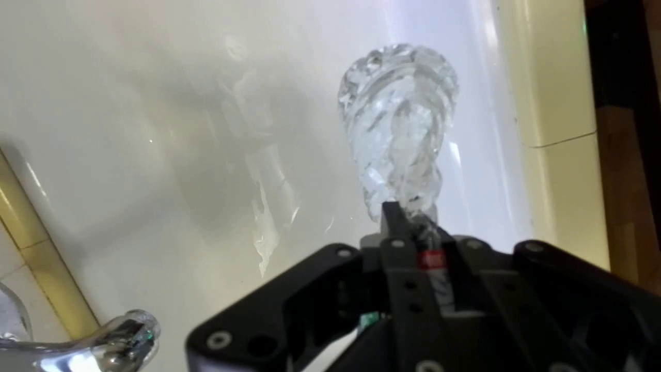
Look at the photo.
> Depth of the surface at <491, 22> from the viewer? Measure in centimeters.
Approx. 35.1 centimeters
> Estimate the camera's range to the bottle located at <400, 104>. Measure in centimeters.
Approx. 16.1 centimeters
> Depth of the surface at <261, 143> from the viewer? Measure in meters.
Approx. 0.529 meters
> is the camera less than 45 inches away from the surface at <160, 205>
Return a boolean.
True
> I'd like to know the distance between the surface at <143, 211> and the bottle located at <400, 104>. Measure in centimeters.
Approx. 45.3 centimeters
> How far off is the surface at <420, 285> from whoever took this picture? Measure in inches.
Approx. 3.8 inches
